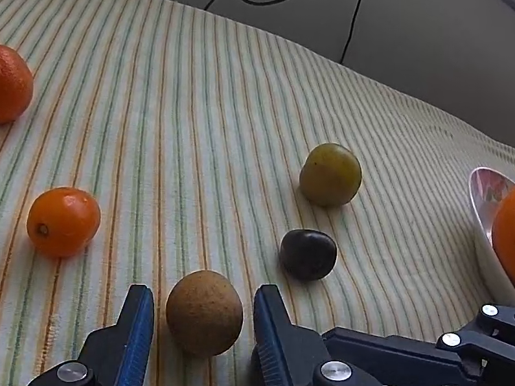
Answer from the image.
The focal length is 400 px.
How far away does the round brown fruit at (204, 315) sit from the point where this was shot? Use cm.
Around 11.8 cm
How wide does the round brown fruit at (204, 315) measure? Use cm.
Around 2.4 cm
